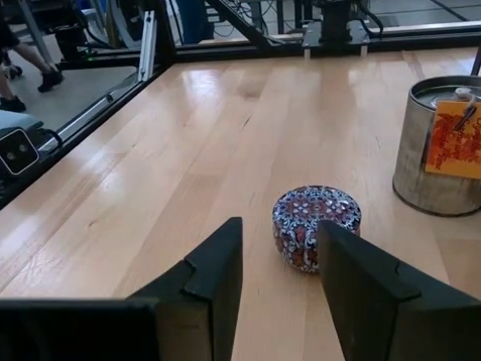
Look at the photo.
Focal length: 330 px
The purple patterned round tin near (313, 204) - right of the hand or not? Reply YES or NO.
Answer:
YES
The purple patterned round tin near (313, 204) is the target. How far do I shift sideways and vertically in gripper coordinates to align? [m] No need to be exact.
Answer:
right by 0.03 m and down by 0.04 m
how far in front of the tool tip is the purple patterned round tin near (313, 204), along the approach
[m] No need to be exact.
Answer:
0.12 m
